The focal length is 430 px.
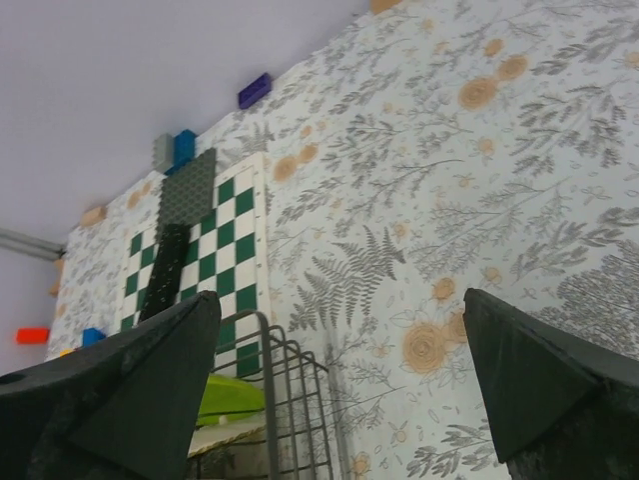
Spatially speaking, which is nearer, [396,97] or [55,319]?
[396,97]

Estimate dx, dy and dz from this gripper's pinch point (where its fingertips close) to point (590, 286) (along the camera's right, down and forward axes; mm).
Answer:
(198, 15, 165)

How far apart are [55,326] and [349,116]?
69.6 cm

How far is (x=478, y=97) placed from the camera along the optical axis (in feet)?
1.426

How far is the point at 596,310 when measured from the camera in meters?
0.306

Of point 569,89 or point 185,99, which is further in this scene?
point 185,99

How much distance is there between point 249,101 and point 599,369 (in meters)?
0.671

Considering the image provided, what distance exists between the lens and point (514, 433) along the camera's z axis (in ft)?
0.339

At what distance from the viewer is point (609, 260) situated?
31.2 centimetres

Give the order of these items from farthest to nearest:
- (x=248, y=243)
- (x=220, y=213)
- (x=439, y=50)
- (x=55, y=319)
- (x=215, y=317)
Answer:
(x=55, y=319), (x=220, y=213), (x=248, y=243), (x=439, y=50), (x=215, y=317)

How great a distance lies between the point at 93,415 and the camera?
0.077m

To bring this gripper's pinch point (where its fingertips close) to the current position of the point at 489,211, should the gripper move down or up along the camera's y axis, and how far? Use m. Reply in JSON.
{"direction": "up", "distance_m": 0.046}

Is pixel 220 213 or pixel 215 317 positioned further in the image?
pixel 220 213

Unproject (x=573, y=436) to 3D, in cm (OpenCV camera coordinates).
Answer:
(4.7, 3.6, 7.6)

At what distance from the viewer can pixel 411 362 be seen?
381 millimetres

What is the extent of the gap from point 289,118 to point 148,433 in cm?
56.5

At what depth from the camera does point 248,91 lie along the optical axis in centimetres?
68.9

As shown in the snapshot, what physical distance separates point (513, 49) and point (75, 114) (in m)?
0.642

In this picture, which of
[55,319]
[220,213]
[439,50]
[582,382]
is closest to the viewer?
[582,382]

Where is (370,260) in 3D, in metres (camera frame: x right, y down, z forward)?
(0.054, 0.021, 0.447)

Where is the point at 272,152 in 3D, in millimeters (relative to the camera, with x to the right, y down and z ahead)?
(-66, -123, 616)

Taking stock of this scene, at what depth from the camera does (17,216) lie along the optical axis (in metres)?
0.897

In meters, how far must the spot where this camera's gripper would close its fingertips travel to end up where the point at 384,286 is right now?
0.285

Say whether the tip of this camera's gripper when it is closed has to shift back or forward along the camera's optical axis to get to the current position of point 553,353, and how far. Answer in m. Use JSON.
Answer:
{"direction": "back", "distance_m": 0.064}

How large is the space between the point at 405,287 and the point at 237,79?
17.89 inches

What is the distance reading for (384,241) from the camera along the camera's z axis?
17.54 inches

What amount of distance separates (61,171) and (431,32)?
26.78 inches
